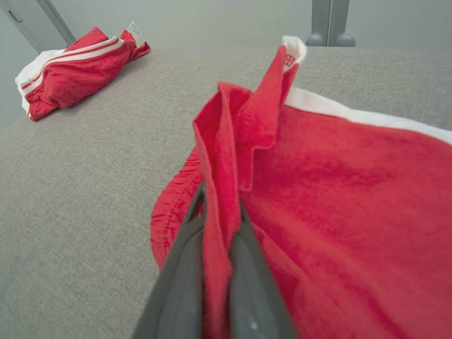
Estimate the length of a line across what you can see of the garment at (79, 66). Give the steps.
Real size: about 18.7 cm
Edges: (22, 95), (134, 39)
Size in the image = sqrt((134 - 22)^2 + (95 - 39)^2) = 125 px
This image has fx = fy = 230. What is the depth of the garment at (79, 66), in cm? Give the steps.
Distance from the camera = focal length * real size / size in the image = 230 * 18.7 / 125 = 34.4 cm
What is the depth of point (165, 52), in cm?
38.4
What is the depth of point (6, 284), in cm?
19.6
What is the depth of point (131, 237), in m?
0.180
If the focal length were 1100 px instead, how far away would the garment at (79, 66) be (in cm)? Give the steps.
Distance from the camera = focal length * real size / size in the image = 1100 * 18.7 / 125 = 164.6 cm
